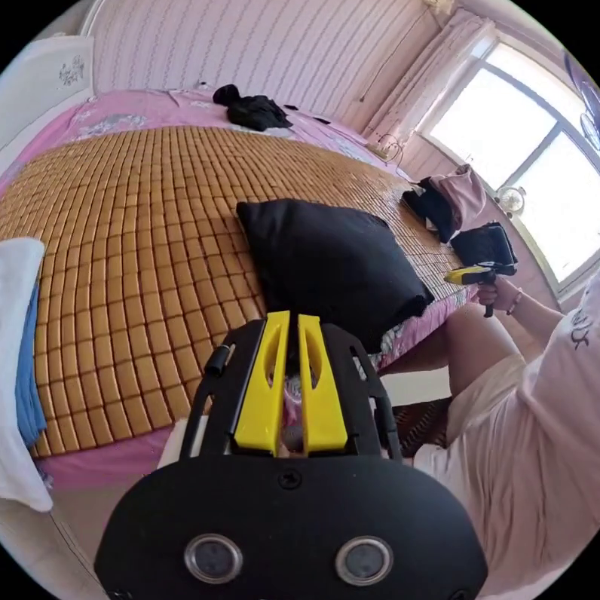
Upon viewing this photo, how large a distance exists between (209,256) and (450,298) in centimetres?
59.2

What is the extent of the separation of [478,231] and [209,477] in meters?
1.05

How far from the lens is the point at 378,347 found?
28.7cm

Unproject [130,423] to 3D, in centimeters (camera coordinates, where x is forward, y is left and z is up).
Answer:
(13.4, 15.5, -11.0)

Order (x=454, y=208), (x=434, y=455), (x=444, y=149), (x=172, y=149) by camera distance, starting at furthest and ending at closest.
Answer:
(x=444, y=149) > (x=454, y=208) > (x=172, y=149) > (x=434, y=455)

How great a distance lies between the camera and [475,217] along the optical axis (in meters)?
0.65

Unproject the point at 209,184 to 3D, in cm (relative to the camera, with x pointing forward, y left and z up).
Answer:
(34.2, 16.6, 21.6)

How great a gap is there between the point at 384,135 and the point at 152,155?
1647 mm

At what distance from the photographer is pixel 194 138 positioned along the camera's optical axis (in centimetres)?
43.7

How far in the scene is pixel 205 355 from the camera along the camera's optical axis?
198 millimetres

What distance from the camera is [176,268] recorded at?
23.2cm

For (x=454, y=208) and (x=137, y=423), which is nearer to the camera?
(x=137, y=423)

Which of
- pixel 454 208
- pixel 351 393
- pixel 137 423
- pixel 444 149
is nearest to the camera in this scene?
pixel 351 393

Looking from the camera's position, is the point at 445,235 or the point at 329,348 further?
the point at 445,235

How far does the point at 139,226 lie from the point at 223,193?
0.531 feet

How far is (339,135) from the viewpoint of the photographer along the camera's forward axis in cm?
107.3

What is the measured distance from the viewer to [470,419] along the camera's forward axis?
0.25m

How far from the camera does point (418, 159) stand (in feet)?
4.54

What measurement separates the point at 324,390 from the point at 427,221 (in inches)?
33.08

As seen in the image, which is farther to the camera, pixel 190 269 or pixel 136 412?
pixel 190 269

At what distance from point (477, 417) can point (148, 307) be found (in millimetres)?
493

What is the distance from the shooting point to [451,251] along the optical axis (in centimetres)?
72.6

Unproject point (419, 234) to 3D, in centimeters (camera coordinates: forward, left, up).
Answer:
(63.8, -40.4, 22.8)
